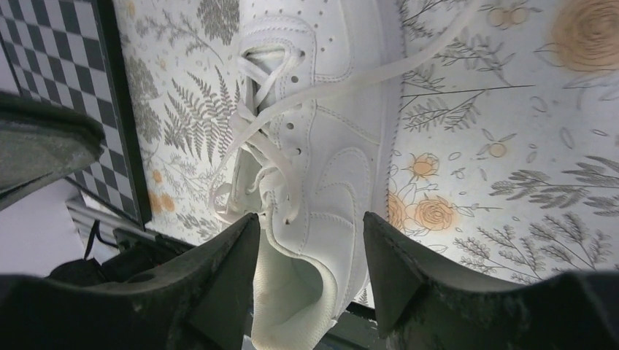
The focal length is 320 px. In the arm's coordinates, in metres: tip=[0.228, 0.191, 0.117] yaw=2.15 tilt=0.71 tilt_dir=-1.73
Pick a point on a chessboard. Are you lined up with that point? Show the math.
Chessboard: pixel (60, 41)
Going straight down, the gripper lands at: (361, 176)
Offset right in the image ~ -0.431 m
Offset up in the image ~ 0.077 m
Image right, in the arm's axes = (cos(yaw), sin(yaw)) = (cos(2.15), sin(2.15)) = (-0.547, 0.837)
Image up, in the arm's axes = (-sin(yaw), cos(yaw)) = (-0.837, -0.547)
Move = offset right * image right + offset up * image up = -0.431 * (-0.547, 0.837) + 0.077 * (-0.837, -0.547) = (0.171, -0.403) m
Goal = tip + move = (0.228, 0.191) + (0.171, -0.403) = (0.399, -0.212) m
Length of the move = sqrt(0.171**2 + (-0.403)**2) = 0.438 m
Lined up (within 0.02 m)? 0.438 >= 0.02, so no
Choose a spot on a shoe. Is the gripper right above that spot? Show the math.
Shoe: pixel (323, 45)
Going straight down, the gripper lands at: (361, 176)
Offset right in the image ~ -0.024 m
Offset up in the image ~ 0.074 m
Image right, in the arm's axes = (cos(yaw), sin(yaw)) = (cos(2.15), sin(2.15)) = (-0.547, 0.837)
Image up, in the arm's axes = (-sin(yaw), cos(yaw)) = (-0.837, -0.547)
Move = offset right * image right + offset up * image up = -0.024 * (-0.547, 0.837) + 0.074 * (-0.837, -0.547) = (-0.049, -0.061) m
Goal = tip + move = (0.228, 0.191) + (-0.049, -0.061) = (0.179, 0.130) m
Length of the move = sqrt((-0.049)**2 + (-0.061)**2) = 0.078 m
Lined up (within 0.02 m)? 0.078 >= 0.02, so no
